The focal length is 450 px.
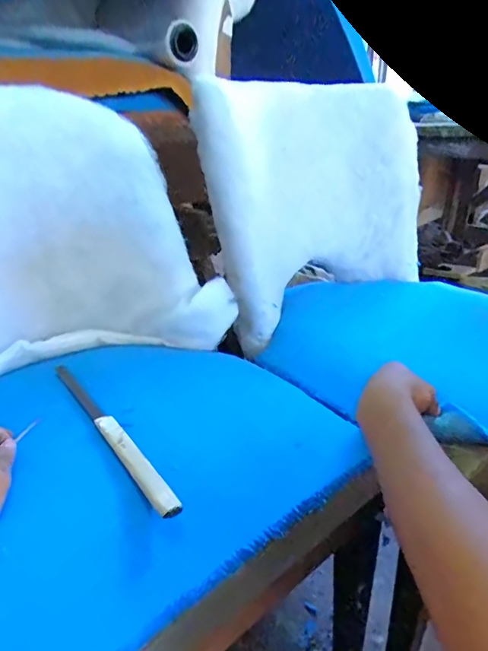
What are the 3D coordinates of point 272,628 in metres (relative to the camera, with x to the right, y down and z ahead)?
(0.048, 0.506, 0.760)

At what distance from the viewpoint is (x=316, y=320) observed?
81.1 centimetres

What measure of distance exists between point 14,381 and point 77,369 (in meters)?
0.096

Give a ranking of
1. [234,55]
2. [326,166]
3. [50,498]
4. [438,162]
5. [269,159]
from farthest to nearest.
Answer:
1. [438,162]
2. [234,55]
3. [326,166]
4. [269,159]
5. [50,498]

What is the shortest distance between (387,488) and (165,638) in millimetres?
215

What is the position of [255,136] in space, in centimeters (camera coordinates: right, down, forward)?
(1.9, -30.2, 72.6)

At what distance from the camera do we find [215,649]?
404 millimetres

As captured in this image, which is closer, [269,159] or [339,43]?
[269,159]

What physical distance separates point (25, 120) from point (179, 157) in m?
0.712

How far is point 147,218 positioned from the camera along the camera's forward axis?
30.87 inches

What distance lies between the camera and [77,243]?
78.3 centimetres

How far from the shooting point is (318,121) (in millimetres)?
813

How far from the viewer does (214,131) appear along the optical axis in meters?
0.698

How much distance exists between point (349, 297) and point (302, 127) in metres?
0.317

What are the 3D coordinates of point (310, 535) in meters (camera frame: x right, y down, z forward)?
(0.068, 0.213, 0.462)

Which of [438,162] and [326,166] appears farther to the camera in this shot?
[438,162]

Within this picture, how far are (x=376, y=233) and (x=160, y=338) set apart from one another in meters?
0.520

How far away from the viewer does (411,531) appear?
354mm

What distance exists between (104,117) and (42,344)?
350mm

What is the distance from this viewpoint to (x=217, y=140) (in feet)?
2.312

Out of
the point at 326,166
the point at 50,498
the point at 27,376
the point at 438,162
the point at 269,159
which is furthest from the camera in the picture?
the point at 438,162

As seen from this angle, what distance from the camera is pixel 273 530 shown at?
1.375 ft

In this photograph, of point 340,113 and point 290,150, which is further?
point 340,113
